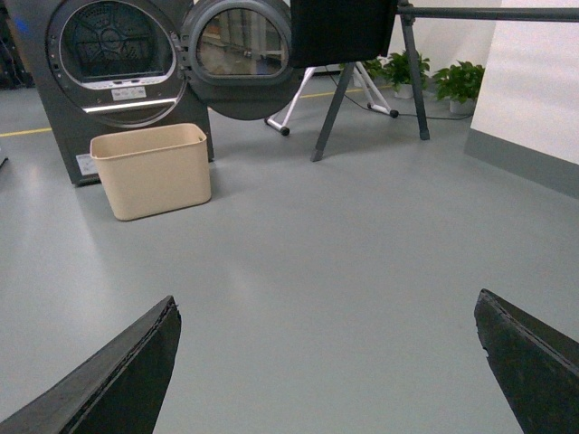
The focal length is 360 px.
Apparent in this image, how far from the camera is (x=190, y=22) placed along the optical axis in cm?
132.1

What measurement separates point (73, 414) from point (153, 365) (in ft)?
0.077

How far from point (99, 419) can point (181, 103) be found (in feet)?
4.978

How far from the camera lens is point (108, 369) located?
0.071 meters

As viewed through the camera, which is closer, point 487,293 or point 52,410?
point 52,410

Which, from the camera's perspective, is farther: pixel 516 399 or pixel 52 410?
pixel 516 399

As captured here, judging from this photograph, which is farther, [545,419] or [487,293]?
[487,293]

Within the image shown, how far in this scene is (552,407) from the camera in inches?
2.93

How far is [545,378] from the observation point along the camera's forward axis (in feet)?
0.248

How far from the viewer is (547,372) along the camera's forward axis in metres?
0.075

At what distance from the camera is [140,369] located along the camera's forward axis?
3.08 inches

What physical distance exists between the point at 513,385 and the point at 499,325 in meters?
0.014

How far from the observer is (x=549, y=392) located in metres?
0.075

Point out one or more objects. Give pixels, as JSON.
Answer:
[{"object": "hamper", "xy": [152, 168]}]

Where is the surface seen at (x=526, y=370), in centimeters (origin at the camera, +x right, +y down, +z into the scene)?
(5.4, 3.4, 8.1)

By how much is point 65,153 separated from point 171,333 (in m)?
1.507

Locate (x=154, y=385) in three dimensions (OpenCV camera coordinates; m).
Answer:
(-0.032, 0.039, 0.085)

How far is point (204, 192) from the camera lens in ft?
4.319
